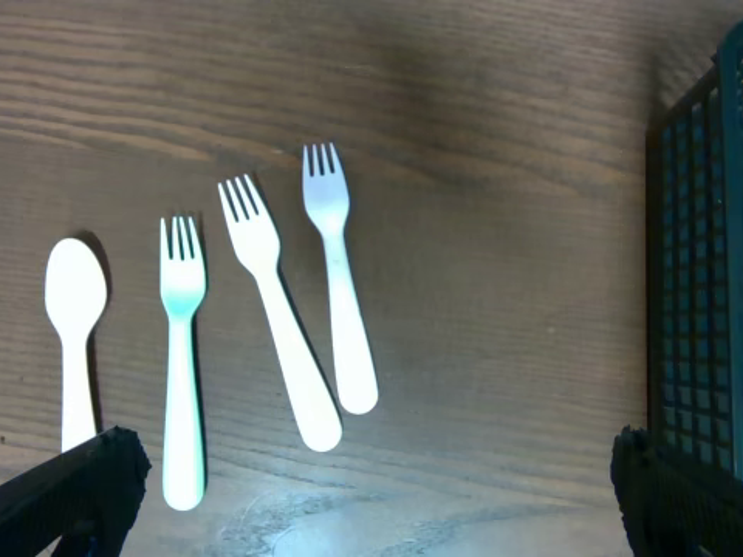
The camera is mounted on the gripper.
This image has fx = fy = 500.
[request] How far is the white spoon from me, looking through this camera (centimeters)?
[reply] 28.3
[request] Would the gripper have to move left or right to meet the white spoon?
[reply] left
